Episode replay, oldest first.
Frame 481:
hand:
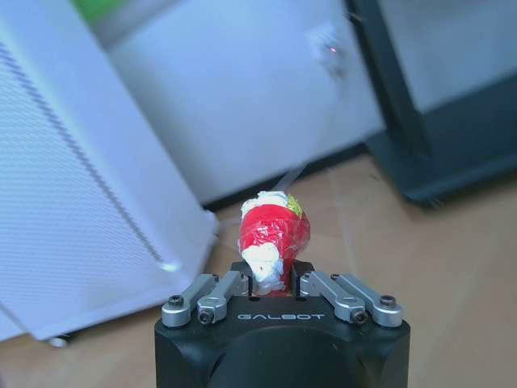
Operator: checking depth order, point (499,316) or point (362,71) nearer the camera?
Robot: Point (499,316)
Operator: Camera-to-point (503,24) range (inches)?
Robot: Approximately 34.4 inches
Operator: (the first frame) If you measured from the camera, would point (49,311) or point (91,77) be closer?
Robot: Point (91,77)
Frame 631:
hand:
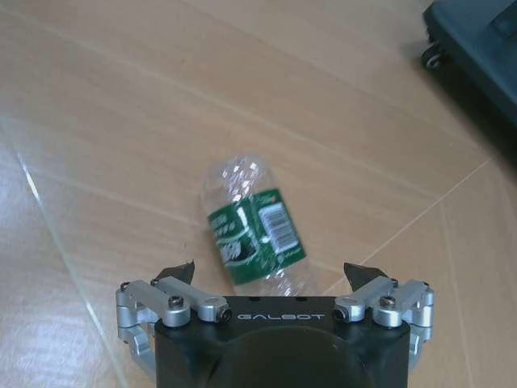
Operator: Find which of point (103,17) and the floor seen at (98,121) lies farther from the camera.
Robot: Point (103,17)
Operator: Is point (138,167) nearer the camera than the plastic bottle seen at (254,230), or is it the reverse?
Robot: The plastic bottle seen at (254,230)
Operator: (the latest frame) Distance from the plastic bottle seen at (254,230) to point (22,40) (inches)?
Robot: Approximately 10.0 inches
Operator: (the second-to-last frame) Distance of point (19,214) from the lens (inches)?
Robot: Approximately 28.0 inches
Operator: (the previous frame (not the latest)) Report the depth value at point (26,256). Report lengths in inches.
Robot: Approximately 30.4 inches
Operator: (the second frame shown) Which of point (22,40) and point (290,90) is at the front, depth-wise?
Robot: Point (22,40)
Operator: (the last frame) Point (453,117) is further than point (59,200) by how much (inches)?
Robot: Approximately 9.9 inches
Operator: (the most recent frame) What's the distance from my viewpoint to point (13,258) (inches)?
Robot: Approximately 7.8 inches
